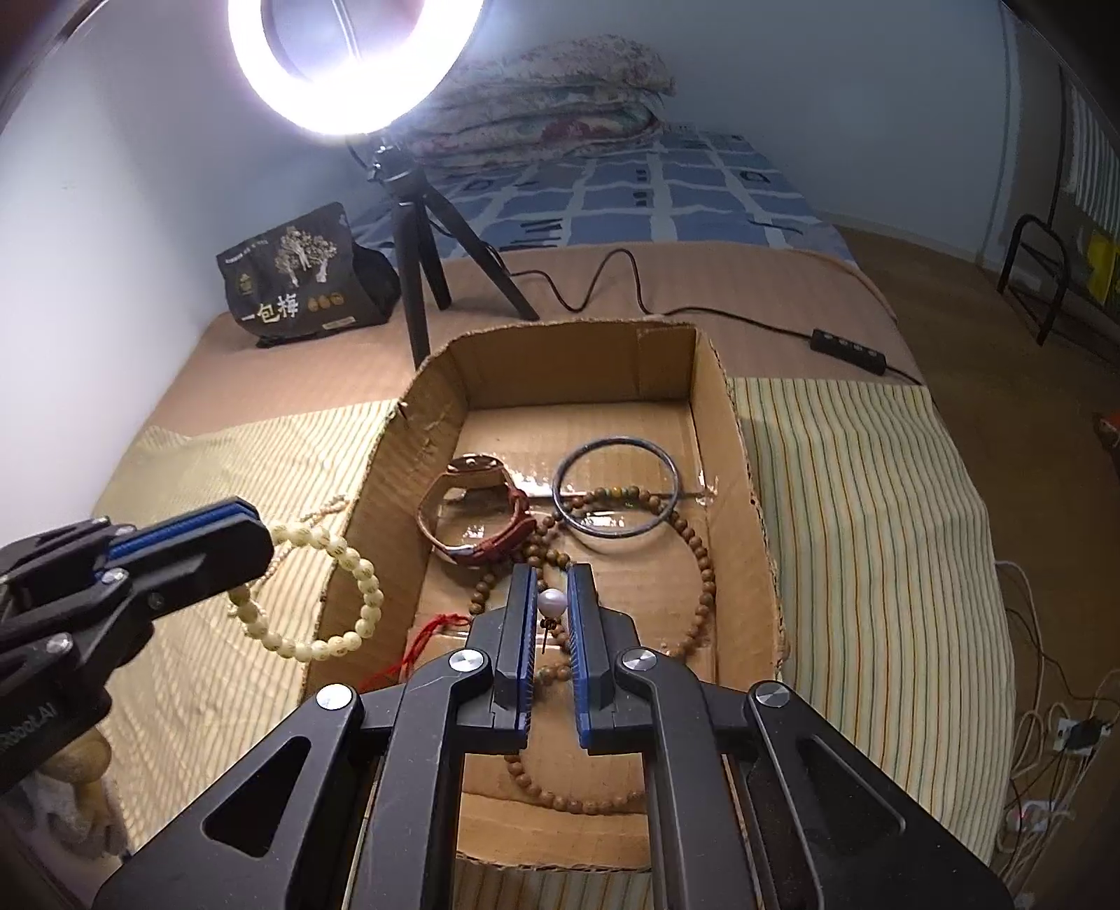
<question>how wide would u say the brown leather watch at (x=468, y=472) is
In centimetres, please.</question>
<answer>5.9</answer>
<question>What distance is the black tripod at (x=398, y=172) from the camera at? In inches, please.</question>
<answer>10.1</answer>
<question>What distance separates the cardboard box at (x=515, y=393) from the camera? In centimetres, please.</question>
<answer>28.9</answer>
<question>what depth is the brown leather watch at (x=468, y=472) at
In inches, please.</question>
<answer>9.3</answer>
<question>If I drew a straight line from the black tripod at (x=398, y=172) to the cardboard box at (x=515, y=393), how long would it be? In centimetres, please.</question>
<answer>19.8</answer>
